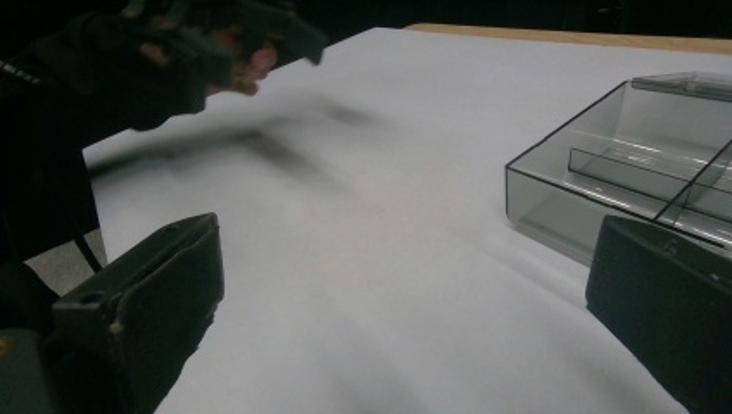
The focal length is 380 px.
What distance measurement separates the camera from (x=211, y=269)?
80 mm

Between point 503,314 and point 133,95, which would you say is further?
point 133,95

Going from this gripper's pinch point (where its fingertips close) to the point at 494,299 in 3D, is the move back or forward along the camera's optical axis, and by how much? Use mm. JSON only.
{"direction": "forward", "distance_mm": 72}

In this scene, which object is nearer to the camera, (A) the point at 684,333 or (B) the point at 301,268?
(A) the point at 684,333

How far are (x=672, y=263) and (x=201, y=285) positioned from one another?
0.292ft

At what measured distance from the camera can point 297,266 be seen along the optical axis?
23.1cm

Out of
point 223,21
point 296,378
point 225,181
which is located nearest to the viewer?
point 296,378

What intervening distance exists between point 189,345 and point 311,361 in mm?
116

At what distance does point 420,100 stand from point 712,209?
0.249 meters

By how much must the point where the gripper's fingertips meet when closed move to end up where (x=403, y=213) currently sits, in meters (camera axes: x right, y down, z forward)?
(0.016, -0.002, 0.138)

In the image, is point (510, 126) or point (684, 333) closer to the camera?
point (684, 333)

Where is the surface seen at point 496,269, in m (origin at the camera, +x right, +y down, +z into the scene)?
(0.069, 0.034, 0.198)

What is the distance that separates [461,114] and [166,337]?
31.7 cm

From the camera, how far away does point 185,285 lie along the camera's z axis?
0.071 metres

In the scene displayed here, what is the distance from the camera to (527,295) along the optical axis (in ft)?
0.597

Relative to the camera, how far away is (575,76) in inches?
13.70

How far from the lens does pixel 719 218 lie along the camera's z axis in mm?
183

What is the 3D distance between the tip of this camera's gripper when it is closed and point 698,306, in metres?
0.069

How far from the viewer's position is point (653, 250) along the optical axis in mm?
69

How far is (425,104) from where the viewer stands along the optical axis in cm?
36.8

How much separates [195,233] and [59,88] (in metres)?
0.375

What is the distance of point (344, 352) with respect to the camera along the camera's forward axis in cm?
17.9

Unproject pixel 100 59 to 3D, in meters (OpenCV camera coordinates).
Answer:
(-0.235, -0.131, 0.332)

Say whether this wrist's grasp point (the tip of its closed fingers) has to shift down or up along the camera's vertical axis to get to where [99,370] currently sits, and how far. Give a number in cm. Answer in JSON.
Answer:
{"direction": "down", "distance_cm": 1.7}

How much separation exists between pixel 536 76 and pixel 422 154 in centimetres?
16.3

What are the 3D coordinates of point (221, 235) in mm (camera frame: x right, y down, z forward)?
(-104, 21, 271)

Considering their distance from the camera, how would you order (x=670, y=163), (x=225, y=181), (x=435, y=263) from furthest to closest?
1. (x=225, y=181)
2. (x=670, y=163)
3. (x=435, y=263)
